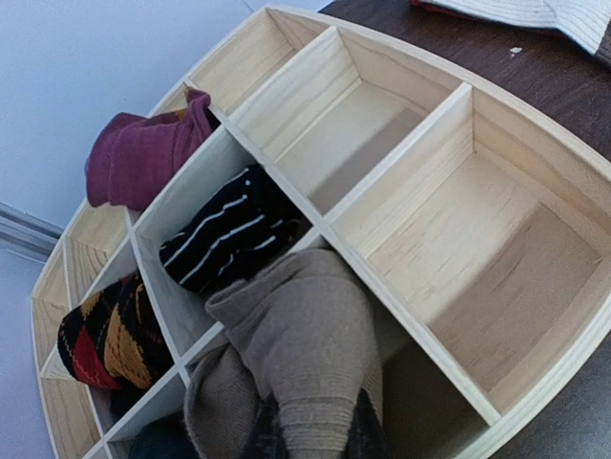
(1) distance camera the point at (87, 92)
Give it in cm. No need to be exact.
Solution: 21 cm.
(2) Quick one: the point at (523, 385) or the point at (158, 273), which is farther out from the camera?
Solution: The point at (158, 273).
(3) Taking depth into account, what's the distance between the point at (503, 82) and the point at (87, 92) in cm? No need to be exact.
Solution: 31 cm.
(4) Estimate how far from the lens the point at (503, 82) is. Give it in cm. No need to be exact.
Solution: 15 cm.
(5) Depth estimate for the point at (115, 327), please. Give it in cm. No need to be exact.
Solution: 14 cm.
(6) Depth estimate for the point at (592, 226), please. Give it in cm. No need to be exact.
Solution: 10 cm.
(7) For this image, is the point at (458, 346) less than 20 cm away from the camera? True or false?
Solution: True.
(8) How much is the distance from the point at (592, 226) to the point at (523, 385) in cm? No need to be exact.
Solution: 7 cm.
